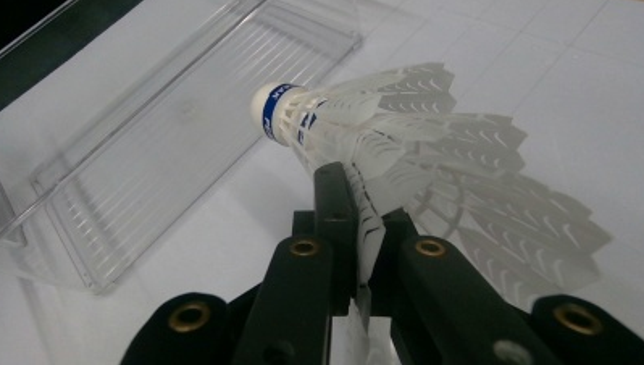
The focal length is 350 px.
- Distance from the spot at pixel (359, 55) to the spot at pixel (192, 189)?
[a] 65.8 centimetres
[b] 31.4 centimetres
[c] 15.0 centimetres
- c
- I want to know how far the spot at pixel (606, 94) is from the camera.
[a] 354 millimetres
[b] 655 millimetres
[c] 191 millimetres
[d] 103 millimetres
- c
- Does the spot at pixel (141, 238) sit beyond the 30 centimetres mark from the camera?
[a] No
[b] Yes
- a
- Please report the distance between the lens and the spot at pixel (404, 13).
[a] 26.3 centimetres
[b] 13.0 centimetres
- a
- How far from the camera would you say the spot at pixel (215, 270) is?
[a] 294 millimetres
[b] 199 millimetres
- b
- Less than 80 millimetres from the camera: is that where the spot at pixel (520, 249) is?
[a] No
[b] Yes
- a
